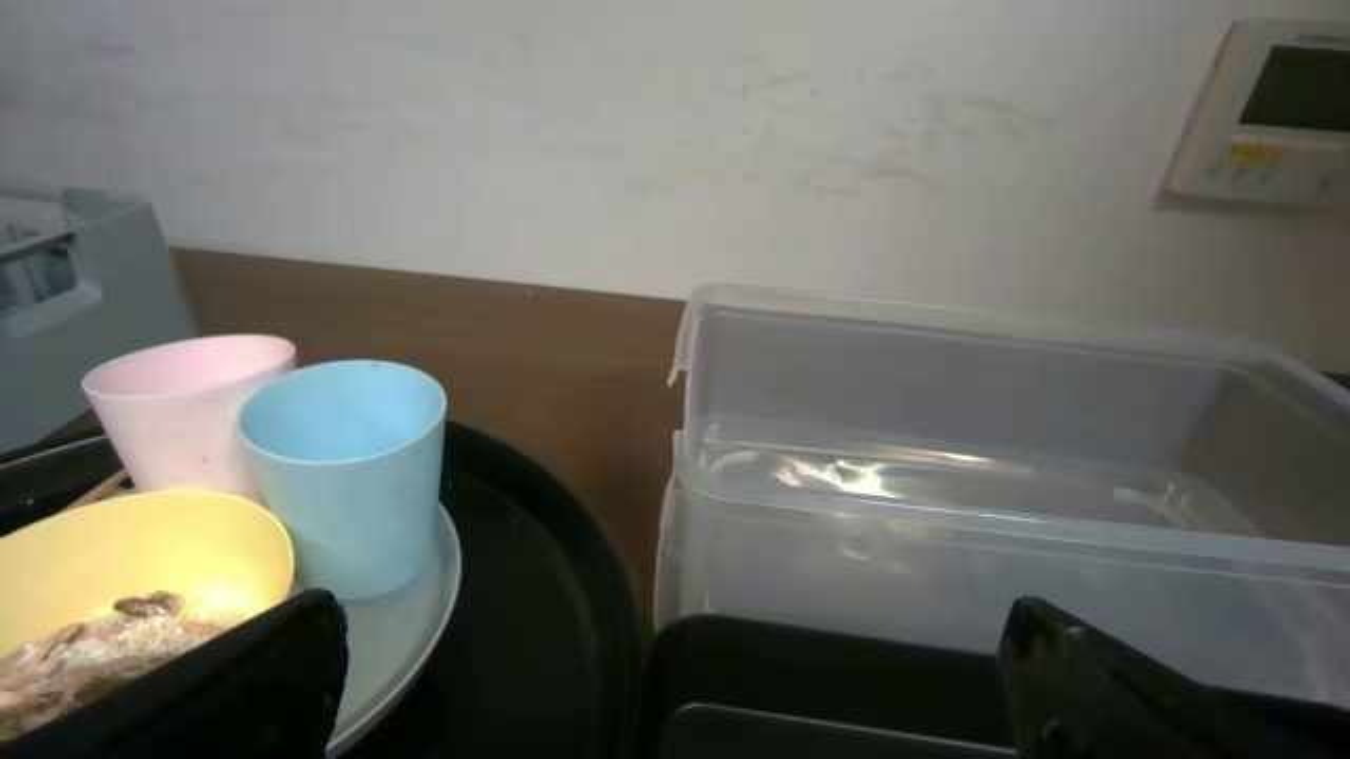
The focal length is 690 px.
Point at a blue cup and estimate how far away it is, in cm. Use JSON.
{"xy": [344, 422], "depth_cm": 29.7}
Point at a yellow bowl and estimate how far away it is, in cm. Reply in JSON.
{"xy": [195, 545], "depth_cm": 27.2}
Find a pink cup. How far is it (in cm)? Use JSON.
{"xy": [161, 403], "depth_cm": 25.8}
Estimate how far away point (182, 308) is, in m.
0.479
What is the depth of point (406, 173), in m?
0.598
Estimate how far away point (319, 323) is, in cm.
53.9
